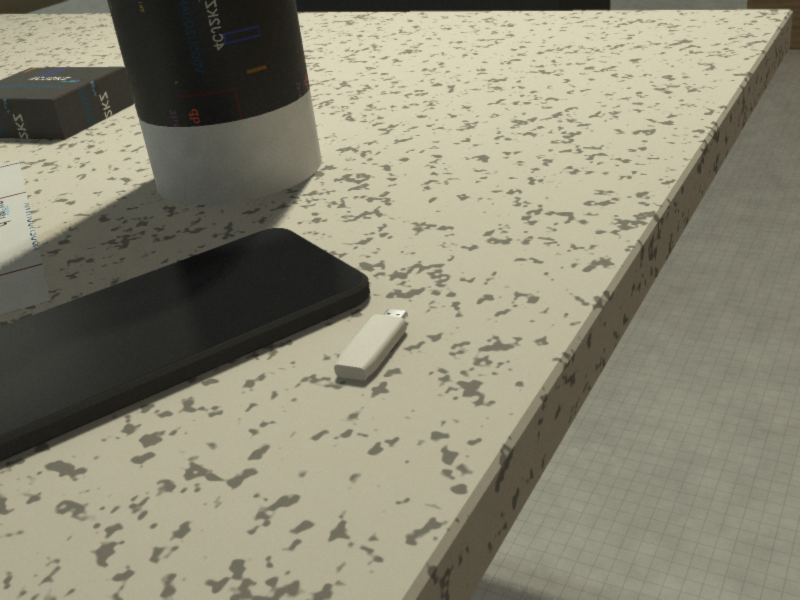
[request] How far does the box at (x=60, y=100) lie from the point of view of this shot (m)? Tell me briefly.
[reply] I'd estimate 0.564 m.
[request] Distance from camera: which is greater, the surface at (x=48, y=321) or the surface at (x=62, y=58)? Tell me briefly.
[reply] The surface at (x=62, y=58) is more distant.
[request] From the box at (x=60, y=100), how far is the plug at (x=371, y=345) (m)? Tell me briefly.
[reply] It comes to 0.358 m.
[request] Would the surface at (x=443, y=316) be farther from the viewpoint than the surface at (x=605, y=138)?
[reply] No
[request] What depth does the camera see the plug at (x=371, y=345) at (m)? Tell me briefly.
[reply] 0.303 m from the camera.
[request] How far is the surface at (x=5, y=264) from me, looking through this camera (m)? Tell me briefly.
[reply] Maybe 0.411 m.
